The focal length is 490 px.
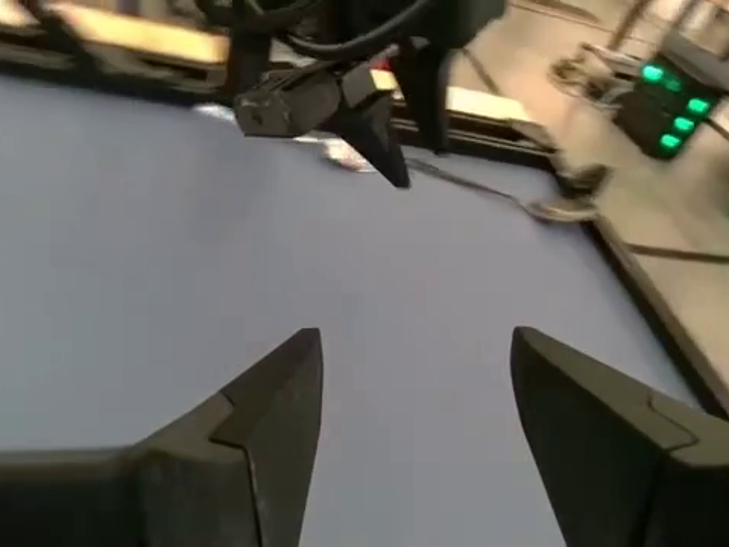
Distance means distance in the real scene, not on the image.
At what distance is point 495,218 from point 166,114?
33.5 centimetres

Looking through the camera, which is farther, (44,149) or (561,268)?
(561,268)

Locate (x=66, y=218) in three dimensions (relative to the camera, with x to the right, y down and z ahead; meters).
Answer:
(-0.211, -0.039, 0.348)

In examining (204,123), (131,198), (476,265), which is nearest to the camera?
(131,198)

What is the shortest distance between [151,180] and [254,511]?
38.6 cm

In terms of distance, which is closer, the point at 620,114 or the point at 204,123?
the point at 204,123

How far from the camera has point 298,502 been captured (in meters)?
0.09

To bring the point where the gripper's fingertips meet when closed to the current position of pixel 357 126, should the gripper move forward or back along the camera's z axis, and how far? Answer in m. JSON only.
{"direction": "forward", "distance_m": 0.154}

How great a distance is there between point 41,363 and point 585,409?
290 mm

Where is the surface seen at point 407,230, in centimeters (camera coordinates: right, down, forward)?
(3.9, -3.9, 44.3)

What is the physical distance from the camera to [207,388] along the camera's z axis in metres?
0.29

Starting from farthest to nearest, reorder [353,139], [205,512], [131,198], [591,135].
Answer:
[591,135]
[131,198]
[353,139]
[205,512]

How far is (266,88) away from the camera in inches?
9.17

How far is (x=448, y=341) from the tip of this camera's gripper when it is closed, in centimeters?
26.0

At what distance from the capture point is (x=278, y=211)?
16.33 inches

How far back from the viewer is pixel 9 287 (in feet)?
0.98

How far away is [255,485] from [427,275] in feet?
1.15

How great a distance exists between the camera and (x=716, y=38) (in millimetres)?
3112

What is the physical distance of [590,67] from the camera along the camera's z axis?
344.5cm

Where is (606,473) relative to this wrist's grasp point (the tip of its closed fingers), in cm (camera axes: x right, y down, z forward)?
(2.4, 1.0, -3.9)

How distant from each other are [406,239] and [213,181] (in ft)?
0.56

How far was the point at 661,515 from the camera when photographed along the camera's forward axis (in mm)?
59

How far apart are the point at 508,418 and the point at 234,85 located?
1.272ft

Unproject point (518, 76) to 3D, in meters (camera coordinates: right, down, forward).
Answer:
(1.035, -1.319, 3.305)

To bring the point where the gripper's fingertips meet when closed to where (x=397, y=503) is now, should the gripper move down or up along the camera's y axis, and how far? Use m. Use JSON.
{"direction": "down", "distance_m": 0.107}

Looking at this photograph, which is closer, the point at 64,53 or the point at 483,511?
the point at 483,511

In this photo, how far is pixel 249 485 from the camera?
0.06m
